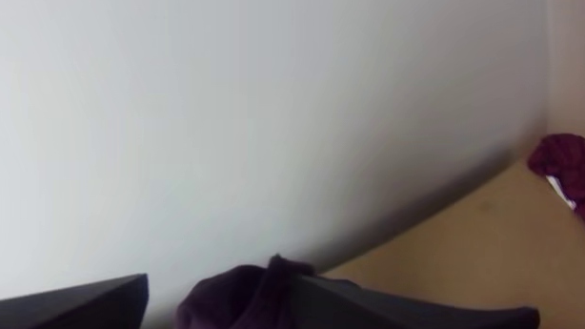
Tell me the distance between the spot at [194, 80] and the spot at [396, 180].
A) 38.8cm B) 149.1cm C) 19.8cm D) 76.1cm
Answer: A) 38.8cm
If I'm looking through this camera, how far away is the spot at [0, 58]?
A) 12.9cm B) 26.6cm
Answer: B) 26.6cm
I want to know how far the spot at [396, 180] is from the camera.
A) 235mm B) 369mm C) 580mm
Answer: C) 580mm
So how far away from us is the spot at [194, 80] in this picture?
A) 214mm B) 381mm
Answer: B) 381mm
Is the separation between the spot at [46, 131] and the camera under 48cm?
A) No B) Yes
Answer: B) Yes
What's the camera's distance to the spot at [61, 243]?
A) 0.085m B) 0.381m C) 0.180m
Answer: B) 0.381m
